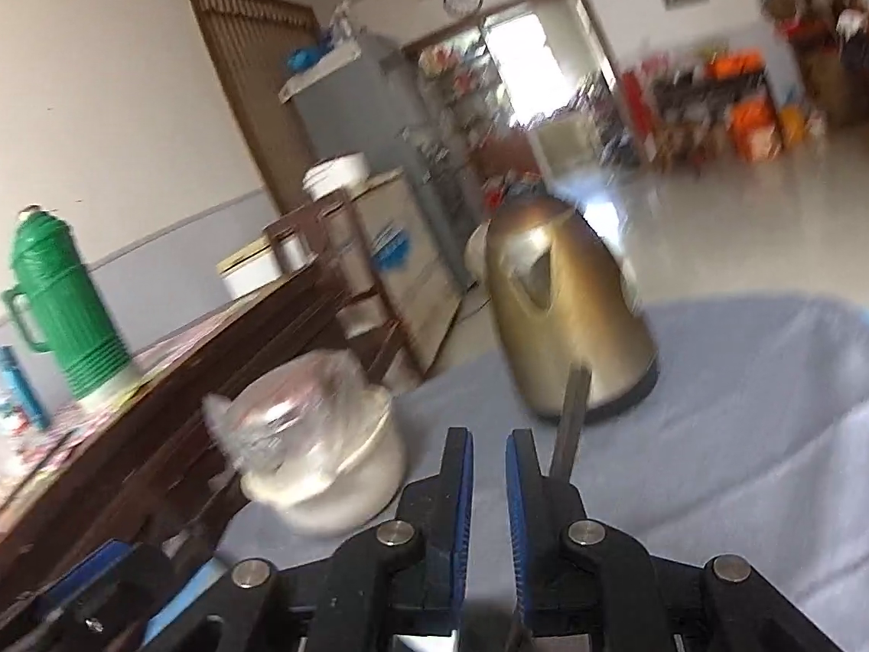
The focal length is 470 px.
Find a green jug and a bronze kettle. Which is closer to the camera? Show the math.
Green jug: at (86, 325), depth ≈ 51.1 cm
Bronze kettle: at (562, 311), depth ≈ 41.3 cm
Depths: 41.3 < 51.1
Closer: bronze kettle
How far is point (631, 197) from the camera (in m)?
3.563
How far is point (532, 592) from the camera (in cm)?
7.1
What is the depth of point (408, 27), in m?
3.936
